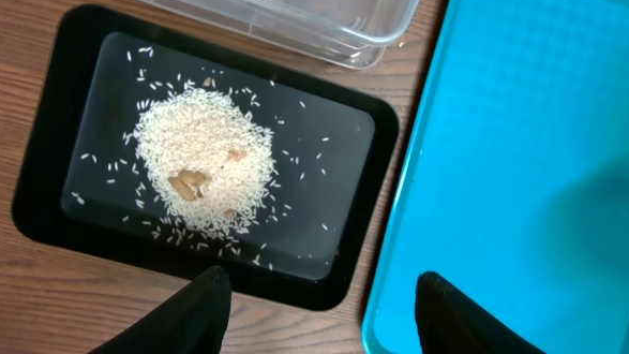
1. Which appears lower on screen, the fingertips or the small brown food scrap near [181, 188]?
The fingertips.
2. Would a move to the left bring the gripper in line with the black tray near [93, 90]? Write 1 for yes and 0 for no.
1
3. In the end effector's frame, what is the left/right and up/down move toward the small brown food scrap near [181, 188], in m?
0.13 m left / 0.08 m down.
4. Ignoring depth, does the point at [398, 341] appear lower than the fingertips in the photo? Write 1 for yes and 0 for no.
1.
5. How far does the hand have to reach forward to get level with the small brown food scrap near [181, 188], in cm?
19 cm.
